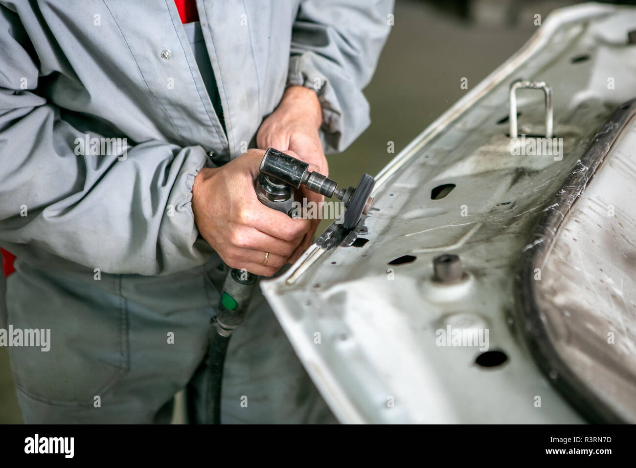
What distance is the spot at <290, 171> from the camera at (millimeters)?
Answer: 756
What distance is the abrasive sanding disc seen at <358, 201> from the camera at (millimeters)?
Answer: 763
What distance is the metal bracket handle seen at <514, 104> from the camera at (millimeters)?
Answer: 888
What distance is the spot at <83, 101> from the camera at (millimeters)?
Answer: 816
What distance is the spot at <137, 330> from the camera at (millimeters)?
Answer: 940
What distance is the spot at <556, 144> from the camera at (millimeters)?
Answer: 894
